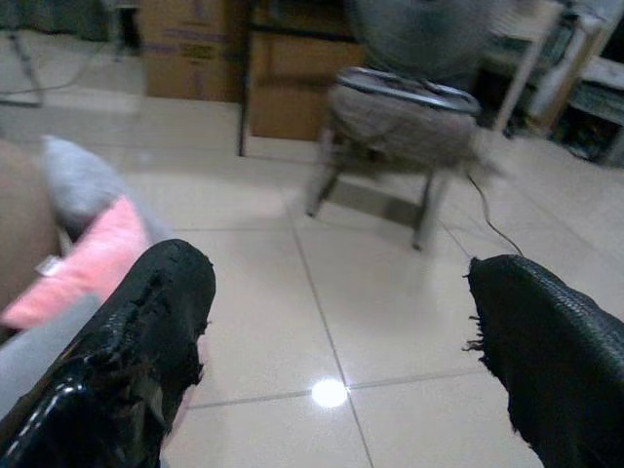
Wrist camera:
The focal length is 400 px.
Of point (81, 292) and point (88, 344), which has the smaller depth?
Point (88, 344).

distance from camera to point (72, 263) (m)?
Approximately 0.527 m.

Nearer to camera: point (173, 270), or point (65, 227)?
Point (173, 270).

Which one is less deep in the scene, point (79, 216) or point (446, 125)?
Point (79, 216).

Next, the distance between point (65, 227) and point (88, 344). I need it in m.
Approximately 0.646 m.

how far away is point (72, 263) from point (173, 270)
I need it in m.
Approximately 0.535 m.

